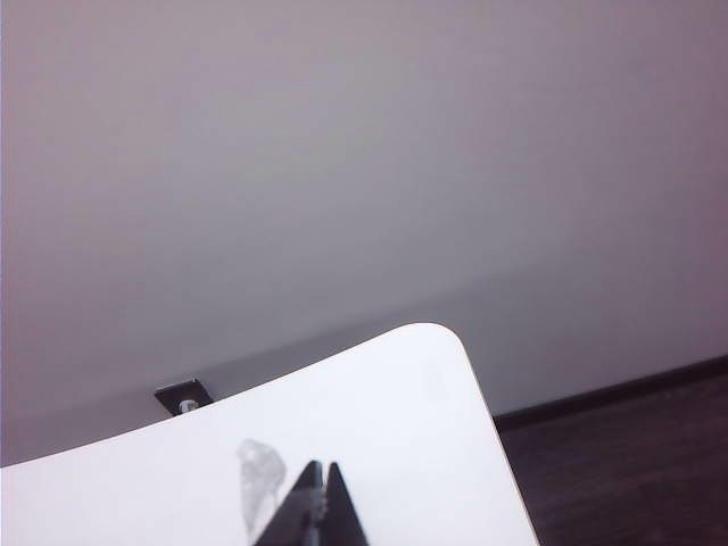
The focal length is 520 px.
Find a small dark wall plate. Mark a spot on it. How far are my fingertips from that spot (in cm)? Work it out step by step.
Where the fingertips would meet: pixel (322, 472), depth ≈ 9.6 cm
Small dark wall plate: pixel (171, 395), depth ≈ 98.9 cm
Forward = object depth − fingertip depth = 98.9 − 9.6 = 89.3 cm
Right of the fingertips ≈ -37.1 cm
Down from the fingertips ≈ 19.9 cm
Total distance = √(forward² + right² + down²) = √(89.3² + (-37.1)² + 19.9²) = 98.7 cm
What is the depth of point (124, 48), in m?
0.623
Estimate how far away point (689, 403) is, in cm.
115.4
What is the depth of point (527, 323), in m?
0.988
